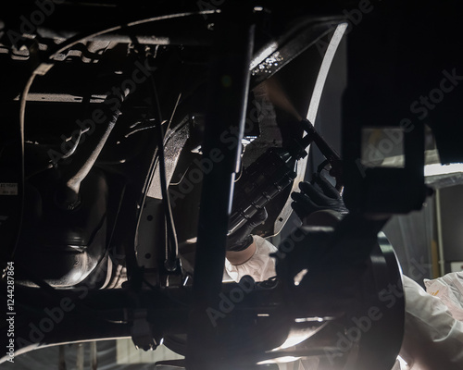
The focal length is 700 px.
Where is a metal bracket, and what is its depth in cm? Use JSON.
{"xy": [143, 331], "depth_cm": 117.1}
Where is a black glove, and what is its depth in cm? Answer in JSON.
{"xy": [317, 198], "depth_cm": 148.9}
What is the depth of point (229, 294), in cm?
120.5
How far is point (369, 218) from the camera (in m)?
1.112
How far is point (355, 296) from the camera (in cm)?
118.7
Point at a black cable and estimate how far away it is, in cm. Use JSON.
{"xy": [162, 174], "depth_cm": 125.9}
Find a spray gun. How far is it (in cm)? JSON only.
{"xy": [277, 175], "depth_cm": 156.5}
